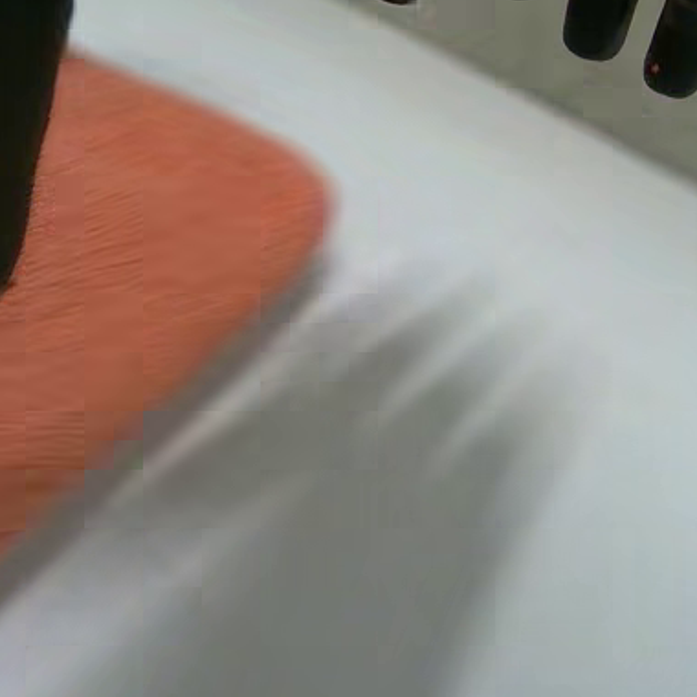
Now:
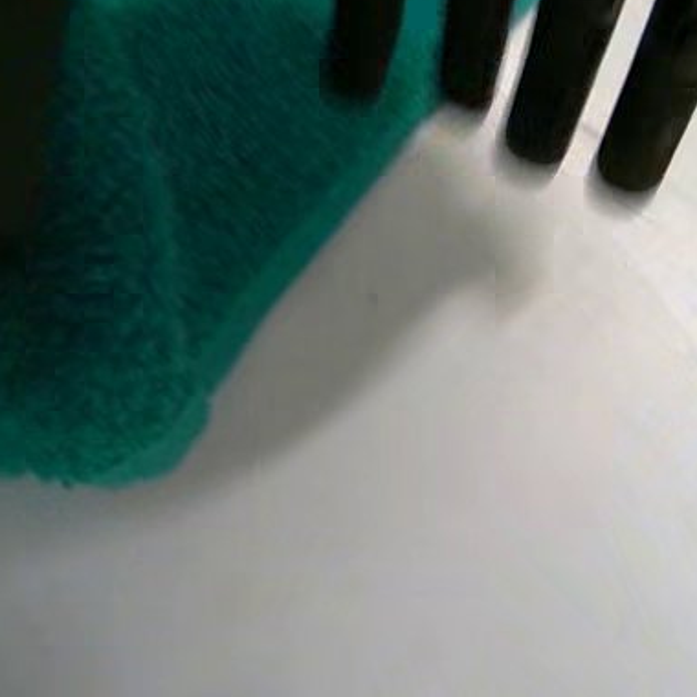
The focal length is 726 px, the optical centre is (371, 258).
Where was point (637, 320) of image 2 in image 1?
out of view
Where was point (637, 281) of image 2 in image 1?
out of view
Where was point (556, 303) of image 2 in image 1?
out of view
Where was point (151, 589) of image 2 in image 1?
out of view
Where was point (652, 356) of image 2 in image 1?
out of view
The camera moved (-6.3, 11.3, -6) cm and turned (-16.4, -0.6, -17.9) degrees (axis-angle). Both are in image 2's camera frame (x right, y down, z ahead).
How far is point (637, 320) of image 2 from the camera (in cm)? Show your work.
Match in image 1: out of view, so can't triangulate
Depth by eye ≈ 20.7 cm
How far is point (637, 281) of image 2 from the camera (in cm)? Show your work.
Match in image 1: out of view, so can't triangulate
Depth by eye ≈ 21.8 cm
